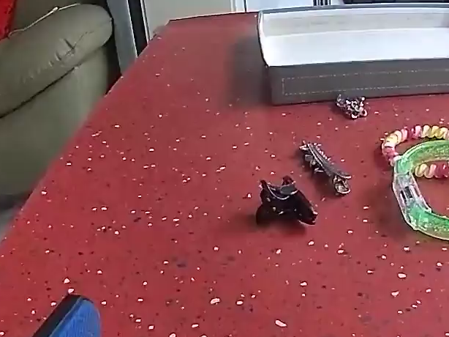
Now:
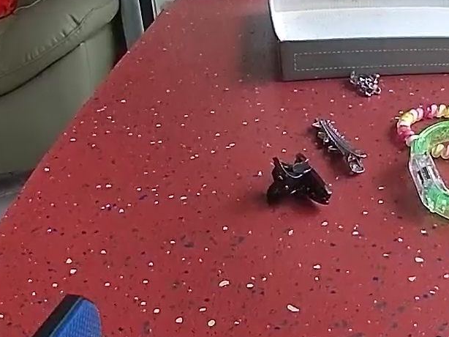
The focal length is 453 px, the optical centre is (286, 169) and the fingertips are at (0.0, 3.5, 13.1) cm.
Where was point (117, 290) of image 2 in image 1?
[113, 308]
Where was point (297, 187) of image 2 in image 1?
[285, 208]
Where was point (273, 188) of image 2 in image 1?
[262, 210]
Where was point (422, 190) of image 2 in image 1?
[405, 209]
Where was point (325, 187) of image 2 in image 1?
[311, 208]
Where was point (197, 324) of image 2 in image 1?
out of view
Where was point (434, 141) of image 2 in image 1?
[417, 161]
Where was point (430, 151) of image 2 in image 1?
[413, 171]
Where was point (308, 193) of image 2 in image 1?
[295, 214]
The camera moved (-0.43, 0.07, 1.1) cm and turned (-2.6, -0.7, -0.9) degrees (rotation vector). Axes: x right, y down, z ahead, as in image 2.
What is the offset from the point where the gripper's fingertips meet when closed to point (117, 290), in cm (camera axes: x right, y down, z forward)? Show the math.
Match in image 1: (113, 308)
Lens distortion: too large to triangulate
Depth ~ 21.4 cm
Right of the camera ~ -8.7 cm
Down from the camera ~ 6.2 cm
From the fingertips = (right, down, depth) - fingertips = (-8.7, 6.2, 21.4) - (0.0, 3.5, 13.1) = (-8.7, 2.7, 8.3) cm
Is that point where the fingertips would close? no
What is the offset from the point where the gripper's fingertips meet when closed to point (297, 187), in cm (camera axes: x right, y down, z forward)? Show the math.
Match in image 1: (285, 208)
Lens distortion: small
Corrected for the turn = (285, 208) rotated by (2.6, 0.7, 0.9) degrees = (290, 187)
Disparity in x = 290 - 297 = -7 px, too small to triangulate
Depth ~ 25.5 cm
Right of the camera = (x - centre x) * depth / focal length = (297 - 286) * 25.5 / 453 = 0.6 cm
Down from the camera = (y - centre y) * depth / focal length = (187 - 169) * 25.5 / 453 = 1.0 cm
From the fingertips = (right, down, depth) - fingertips = (0.6, 1.0, 25.5) - (0.0, 3.5, 13.1) = (0.6, -2.5, 12.4) cm
Is that point where the fingertips would close? no
